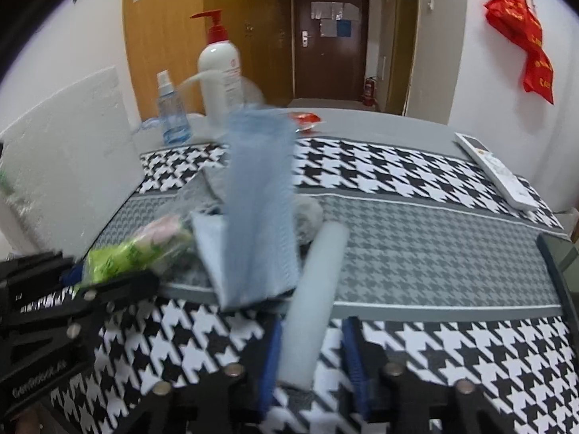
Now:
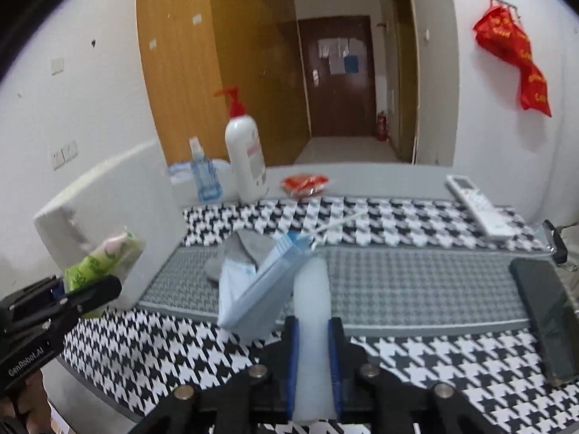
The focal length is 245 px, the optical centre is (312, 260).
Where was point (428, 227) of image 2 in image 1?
[444, 181]
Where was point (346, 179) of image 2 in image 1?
[341, 123]
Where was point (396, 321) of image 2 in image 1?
[422, 298]
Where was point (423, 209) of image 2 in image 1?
[434, 162]
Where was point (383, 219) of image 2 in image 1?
[390, 166]
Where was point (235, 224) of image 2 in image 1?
[201, 165]
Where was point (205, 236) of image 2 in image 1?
[164, 180]
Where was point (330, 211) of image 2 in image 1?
[323, 152]
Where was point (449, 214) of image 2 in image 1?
[464, 172]
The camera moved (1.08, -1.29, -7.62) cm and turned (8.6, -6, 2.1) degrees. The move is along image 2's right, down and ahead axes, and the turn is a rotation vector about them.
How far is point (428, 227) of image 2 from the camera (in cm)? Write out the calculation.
In image 1: (444, 181)
Lens distortion: too large to triangulate
Estimated depth ~ 30.5 cm
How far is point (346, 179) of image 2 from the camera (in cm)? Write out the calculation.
In image 1: (341, 123)
Lens distortion: too large to triangulate
Estimated depth ~ 43.7 cm
